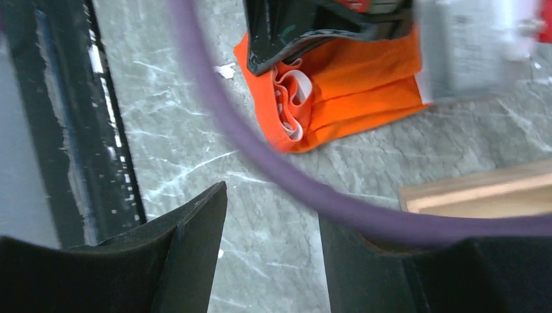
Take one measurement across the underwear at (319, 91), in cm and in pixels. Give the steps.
True size ≈ 12.9 cm
Edge pixels: (251, 93), (418, 90)
Size in the image = √((418 - 251)² + (93 - 90)²) = 167 px
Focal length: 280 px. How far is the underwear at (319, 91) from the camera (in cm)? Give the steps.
Depth = focal length · true size / size in the image = 280 · 12.9 / 167 = 21.6 cm
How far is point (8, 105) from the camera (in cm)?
33.3
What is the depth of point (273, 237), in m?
0.26
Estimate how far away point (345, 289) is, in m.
0.08
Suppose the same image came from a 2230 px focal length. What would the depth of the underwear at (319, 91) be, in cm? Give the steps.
Depth = focal length · true size / size in the image = 2230 · 12.9 / 167 = 172.3 cm
